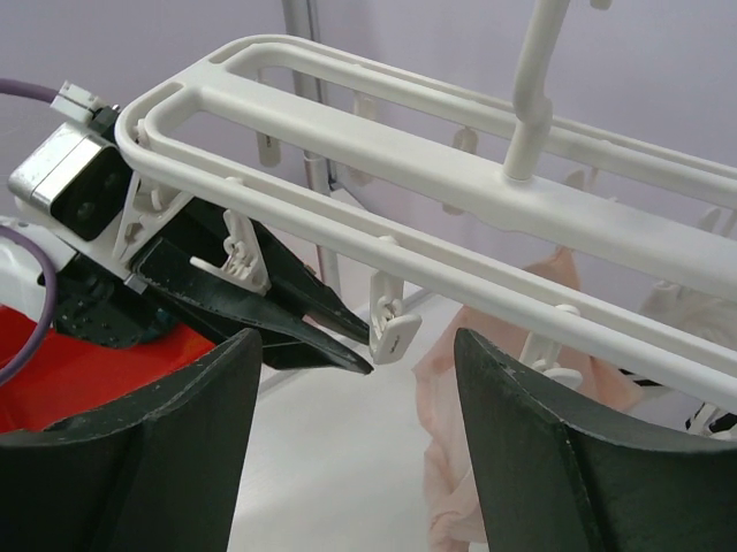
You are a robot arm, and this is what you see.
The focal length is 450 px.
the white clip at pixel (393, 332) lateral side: right
